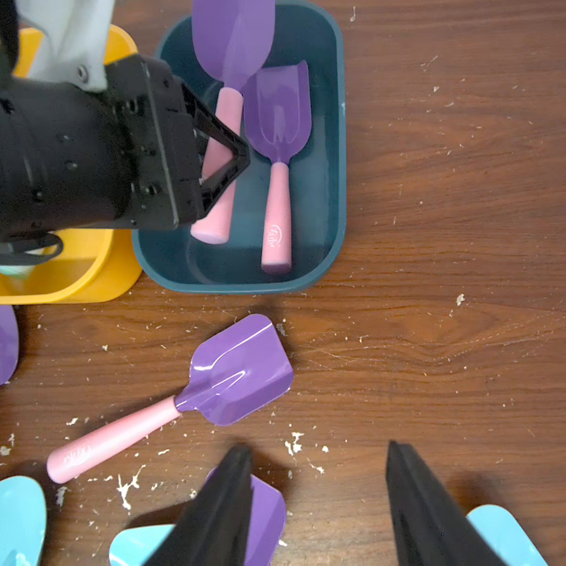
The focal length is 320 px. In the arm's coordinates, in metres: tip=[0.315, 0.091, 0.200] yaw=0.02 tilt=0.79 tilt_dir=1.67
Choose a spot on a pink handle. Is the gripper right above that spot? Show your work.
Pink handle: at (85, 453)
Where the gripper would land: (323, 421)
Offset right in the image ≈ -0.194 m
Offset up in the image ≈ -0.023 m
Image right, in the arm's axes = (cos(yaw), sin(yaw)) = (cos(0.02), sin(0.02)) = (1.000, 0.020)
Image up, in the arm's axes = (-sin(yaw), cos(yaw)) = (-0.020, 1.000)
Move = offset right * image right + offset up * image up = -0.194 * (1.000, 0.020) + (-0.023) * (-0.020, 1.000) = (-0.194, -0.027) m
Target = tip + move = (0.315, 0.091) + (-0.194, -0.027) = (0.121, 0.064) m
Length of the move = sqrt((-0.194)^2 + (-0.027)^2) = 0.196 m
Lined up (within 0.02 m)? 0.196 >= 0.02, so no
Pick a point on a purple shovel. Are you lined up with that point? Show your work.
Purple shovel: at (242, 374)
Where the gripper would land: (323, 421)
Offset right in the image ≈ -0.067 m
Offset up in the image ≈ 0.035 m
Image right, in the arm's axes = (cos(yaw), sin(yaw)) = (cos(0.02), sin(0.02)) = (1.000, 0.020)
Image up, in the arm's axes = (-sin(yaw), cos(yaw)) = (-0.020, 1.000)
Move = offset right * image right + offset up * image up = -0.067 * (1.000, 0.020) + 0.035 * (-0.020, 1.000) = (-0.068, 0.034) m
Target = tip + move = (0.315, 0.091) + (-0.068, 0.034) = (0.247, 0.125) m
Length of the move = sqrt((-0.068)^2 + 0.034^2) = 0.076 m
Lined up (within 0.02 m)? 0.076 >= 0.02, so no
